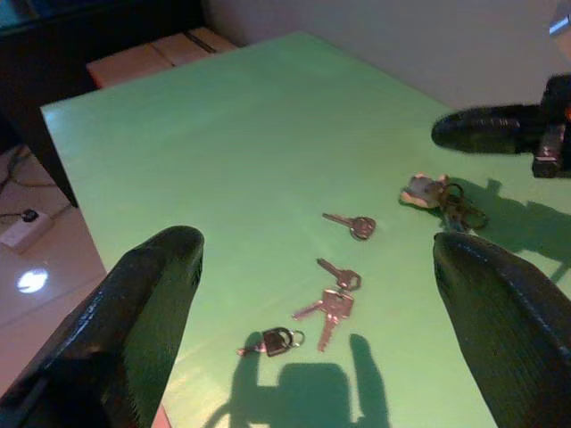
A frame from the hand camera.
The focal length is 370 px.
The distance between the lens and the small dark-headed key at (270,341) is 28 centimetres.
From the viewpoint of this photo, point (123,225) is 36 centimetres away.
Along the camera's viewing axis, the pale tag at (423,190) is 36 centimetres out.
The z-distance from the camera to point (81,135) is 46 centimetres.
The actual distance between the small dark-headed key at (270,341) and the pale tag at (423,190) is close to 21 centimetres.
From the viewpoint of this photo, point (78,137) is 45 centimetres away.
